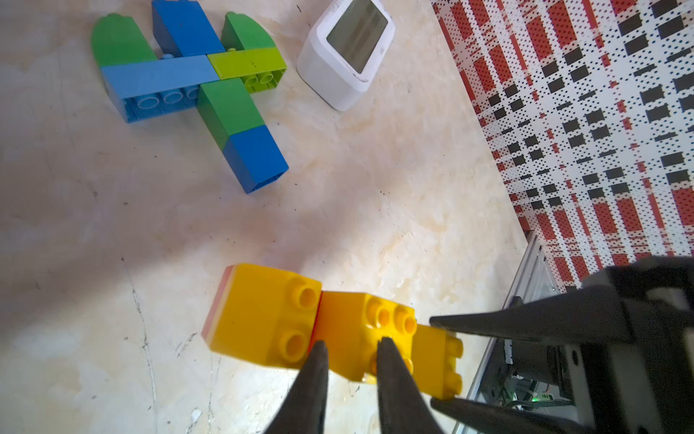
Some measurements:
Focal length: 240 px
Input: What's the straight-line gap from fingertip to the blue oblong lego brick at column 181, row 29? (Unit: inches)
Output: About 9.0 in.
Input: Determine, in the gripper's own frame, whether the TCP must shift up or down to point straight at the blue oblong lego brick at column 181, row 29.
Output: Up.
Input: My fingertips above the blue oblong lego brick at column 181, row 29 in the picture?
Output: No.
